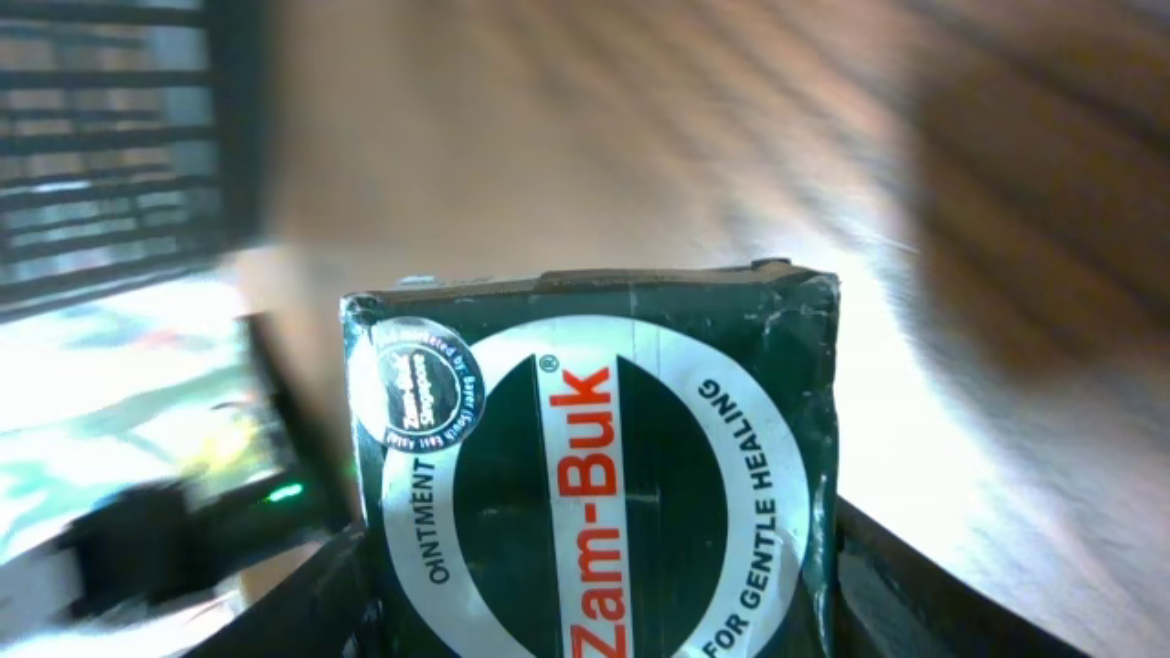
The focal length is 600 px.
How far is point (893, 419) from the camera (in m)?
0.123
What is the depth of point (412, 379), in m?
0.072
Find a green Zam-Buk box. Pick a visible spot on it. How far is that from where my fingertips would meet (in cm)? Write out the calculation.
Where the fingertips would meet: pixel (578, 544), depth ≈ 9.5 cm
Green Zam-Buk box: pixel (595, 421), depth ≈ 7.1 cm
Forward = object depth − fingertip depth = 7.1 − 9.5 = -2.4 cm
Right of the fingertips ≈ 0.2 cm
Down from the fingertips ≈ -2.4 cm
Total distance = √(forward² + right² + down²) = √((-2.4)² + 0.2² + (-2.4)²) = 3.4 cm
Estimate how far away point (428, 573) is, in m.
0.075
